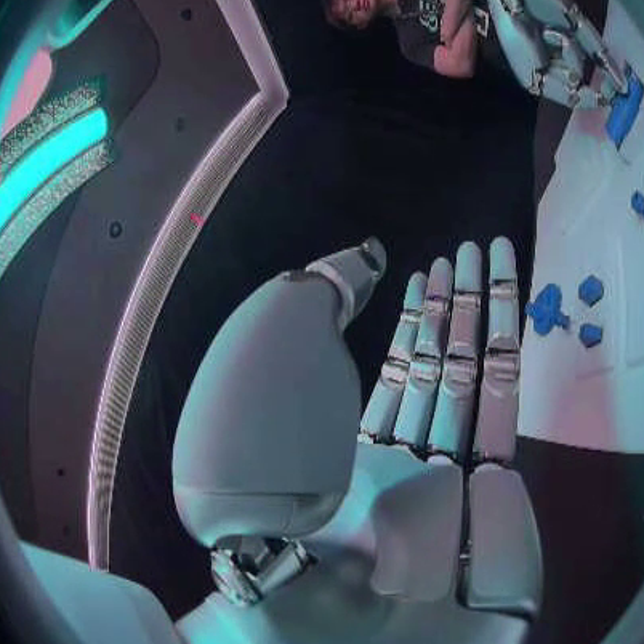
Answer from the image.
- the surface at <151, 311> distance from lens: 4 ft
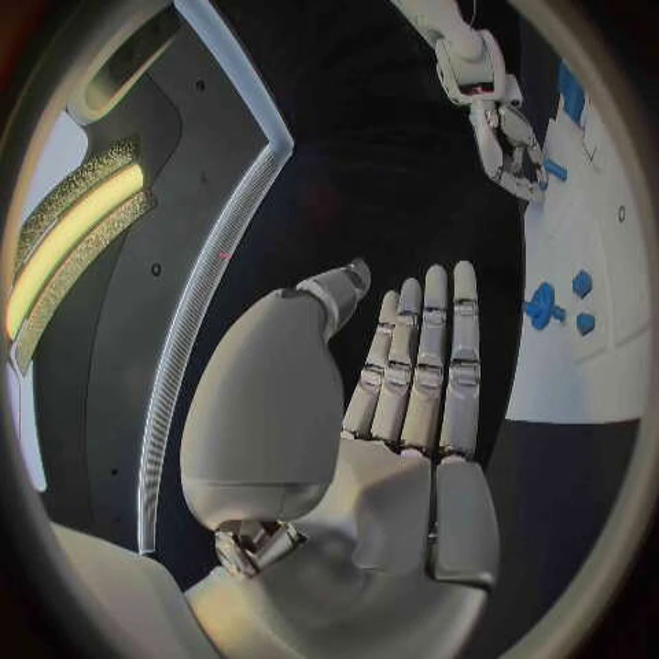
- the surface at <213, 151> distance from lens: 4 ft
